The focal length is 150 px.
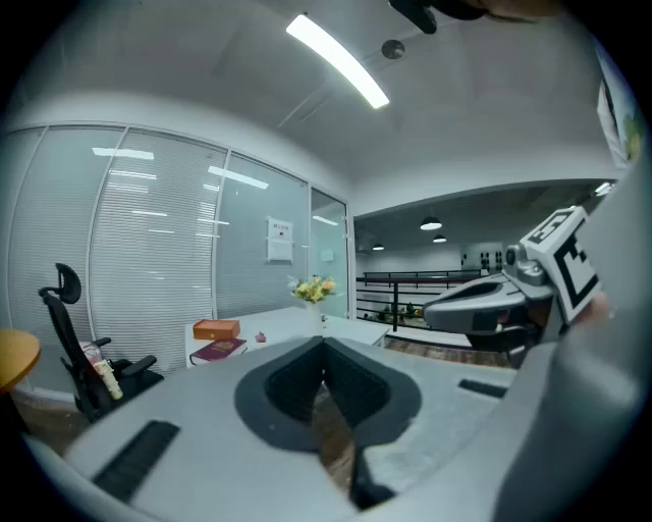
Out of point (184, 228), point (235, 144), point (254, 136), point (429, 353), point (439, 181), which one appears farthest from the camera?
point (439, 181)

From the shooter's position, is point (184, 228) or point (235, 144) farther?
point (235, 144)

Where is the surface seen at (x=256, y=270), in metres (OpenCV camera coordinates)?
(-0.696, 0.101, 1.485)

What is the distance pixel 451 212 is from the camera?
3.604 m

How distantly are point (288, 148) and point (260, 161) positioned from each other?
0.592m

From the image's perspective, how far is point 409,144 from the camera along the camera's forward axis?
2.068 meters

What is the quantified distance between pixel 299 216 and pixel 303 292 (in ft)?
4.764

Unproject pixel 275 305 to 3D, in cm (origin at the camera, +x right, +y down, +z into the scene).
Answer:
(-54.1, 49.2, 161.5)

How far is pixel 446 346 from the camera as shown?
1.630m

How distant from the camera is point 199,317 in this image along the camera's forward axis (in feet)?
3.414

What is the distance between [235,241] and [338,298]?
6.039 feet

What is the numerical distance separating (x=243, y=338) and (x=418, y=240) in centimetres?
499.3

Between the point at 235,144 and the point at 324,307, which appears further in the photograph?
the point at 324,307

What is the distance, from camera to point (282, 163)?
1755 millimetres

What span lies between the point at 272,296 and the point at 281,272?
28.1 cm

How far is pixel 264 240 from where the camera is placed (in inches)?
61.75

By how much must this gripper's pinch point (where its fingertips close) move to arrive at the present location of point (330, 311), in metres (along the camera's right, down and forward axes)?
(0.087, 0.777, 2.328)

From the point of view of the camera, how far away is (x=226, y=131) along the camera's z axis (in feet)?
3.930

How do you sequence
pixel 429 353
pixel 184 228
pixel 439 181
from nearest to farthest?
pixel 184 228 < pixel 429 353 < pixel 439 181

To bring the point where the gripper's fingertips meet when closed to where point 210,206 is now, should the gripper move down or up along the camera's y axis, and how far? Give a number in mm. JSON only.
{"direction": "up", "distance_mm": 543}

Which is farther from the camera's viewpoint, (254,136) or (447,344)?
(447,344)

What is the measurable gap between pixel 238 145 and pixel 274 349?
6.630ft

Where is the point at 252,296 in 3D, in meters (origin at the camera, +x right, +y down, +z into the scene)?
(-0.726, 0.355, 1.435)

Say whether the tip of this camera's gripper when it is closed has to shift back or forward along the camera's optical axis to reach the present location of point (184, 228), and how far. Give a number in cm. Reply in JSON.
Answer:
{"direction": "forward", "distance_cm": 89.0}

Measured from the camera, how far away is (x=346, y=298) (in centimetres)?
270.3

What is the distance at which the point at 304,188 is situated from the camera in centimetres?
202.2

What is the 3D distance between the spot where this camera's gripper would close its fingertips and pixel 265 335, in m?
0.888
